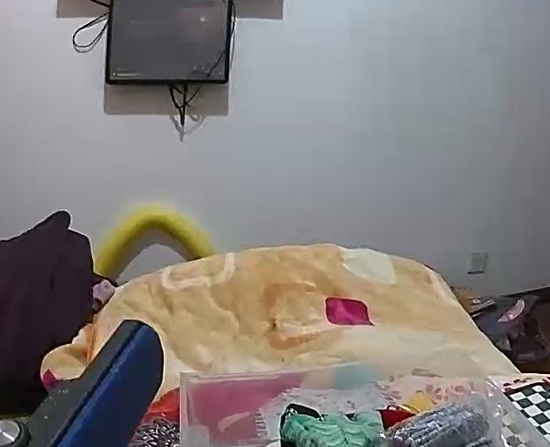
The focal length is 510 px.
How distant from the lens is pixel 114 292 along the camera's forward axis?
3.399ft

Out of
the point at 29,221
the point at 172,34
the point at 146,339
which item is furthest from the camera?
the point at 29,221

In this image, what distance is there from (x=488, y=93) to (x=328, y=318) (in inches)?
53.65

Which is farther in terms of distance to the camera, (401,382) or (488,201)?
(488,201)

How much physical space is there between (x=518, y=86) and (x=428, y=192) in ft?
1.949

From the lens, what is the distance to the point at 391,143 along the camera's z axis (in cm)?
181.2

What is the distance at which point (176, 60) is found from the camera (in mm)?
1519

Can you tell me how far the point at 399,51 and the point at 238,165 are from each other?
2.315ft

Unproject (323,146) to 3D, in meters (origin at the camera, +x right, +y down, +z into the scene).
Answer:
(0.166, -0.269, 1.764)

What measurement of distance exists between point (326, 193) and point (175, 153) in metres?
0.551

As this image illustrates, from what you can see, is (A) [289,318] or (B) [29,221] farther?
(B) [29,221]

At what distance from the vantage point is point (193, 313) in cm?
92.7

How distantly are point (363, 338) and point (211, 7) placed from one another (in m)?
1.146

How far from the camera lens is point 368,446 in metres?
0.319

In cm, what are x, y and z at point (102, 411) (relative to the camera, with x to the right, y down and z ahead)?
(-3.4, 3.6, 9.0)

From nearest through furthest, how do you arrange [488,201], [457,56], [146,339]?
[146,339] → [457,56] → [488,201]

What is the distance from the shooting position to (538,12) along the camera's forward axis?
178.8cm

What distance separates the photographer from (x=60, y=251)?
1.018 m

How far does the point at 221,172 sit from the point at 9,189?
29.67 inches

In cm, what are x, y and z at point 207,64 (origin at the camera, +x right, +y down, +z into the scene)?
(-22.2, -49.1, 154.2)

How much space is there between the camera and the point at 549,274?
85.00 inches

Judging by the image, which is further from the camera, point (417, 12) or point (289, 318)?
point (417, 12)

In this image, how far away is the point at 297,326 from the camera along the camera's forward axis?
0.894 m
